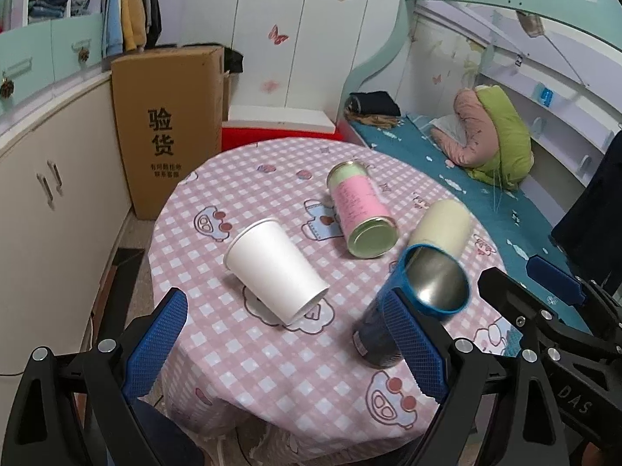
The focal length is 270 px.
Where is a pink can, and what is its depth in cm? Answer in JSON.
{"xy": [370, 230], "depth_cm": 29.2}
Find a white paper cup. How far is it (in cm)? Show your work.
Location: (262, 255)
Endpoints: (253, 293), (298, 248)
Apparent span = √((298 − 253)² + (293 − 248)²) = 64 px
Actual span ≈ 5.8 cm
Depth = focal length × actual span ÷ apparent span = 270 × 5.8 ÷ 64 = 24.5 cm
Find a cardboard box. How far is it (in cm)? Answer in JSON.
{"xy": [167, 93], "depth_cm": 86.8}
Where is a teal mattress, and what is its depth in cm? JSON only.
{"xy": [512, 220], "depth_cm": 98.2}
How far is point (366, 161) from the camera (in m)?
0.528
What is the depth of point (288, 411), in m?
0.178
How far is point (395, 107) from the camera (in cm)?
147.1
